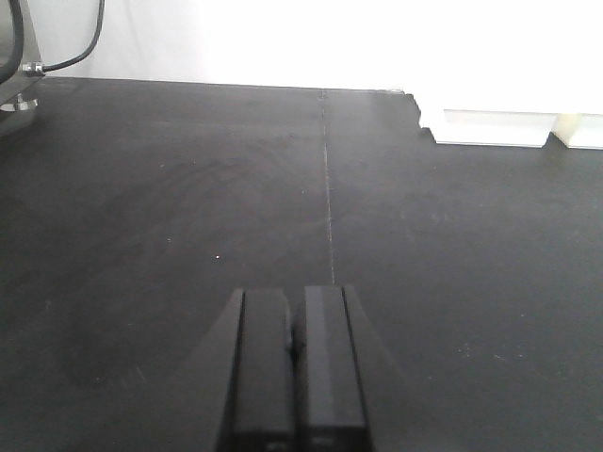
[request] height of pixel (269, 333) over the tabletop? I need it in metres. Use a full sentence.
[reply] Relative to the tabletop, the height of pixel (269, 333) is 0.166 metres.
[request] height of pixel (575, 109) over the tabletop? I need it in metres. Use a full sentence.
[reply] Pixel (575, 109) is 0.057 metres above the tabletop.
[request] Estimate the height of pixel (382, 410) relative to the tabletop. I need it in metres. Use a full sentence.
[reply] Measured up from the tabletop, pixel (382, 410) is at 0.175 metres.
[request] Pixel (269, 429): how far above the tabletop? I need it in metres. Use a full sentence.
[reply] Relative to the tabletop, the height of pixel (269, 429) is 0.171 metres.
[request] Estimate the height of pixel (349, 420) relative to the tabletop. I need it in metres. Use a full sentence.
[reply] Relative to the tabletop, the height of pixel (349, 420) is 0.173 metres.
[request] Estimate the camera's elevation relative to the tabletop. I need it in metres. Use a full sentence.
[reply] The camera is 0.240 metres above the tabletop.
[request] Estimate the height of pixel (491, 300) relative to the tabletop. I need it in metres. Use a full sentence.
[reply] Measured up from the tabletop, pixel (491, 300) is at 0.000 metres.
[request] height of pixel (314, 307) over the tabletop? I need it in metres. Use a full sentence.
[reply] Measured up from the tabletop, pixel (314, 307) is at 0.166 metres.
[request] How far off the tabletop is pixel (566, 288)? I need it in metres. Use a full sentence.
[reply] Pixel (566, 288) is 0.000 metres above the tabletop.
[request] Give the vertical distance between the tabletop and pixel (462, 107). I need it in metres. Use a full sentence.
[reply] Relative to the tabletop, the height of pixel (462, 107) is 0.054 metres.
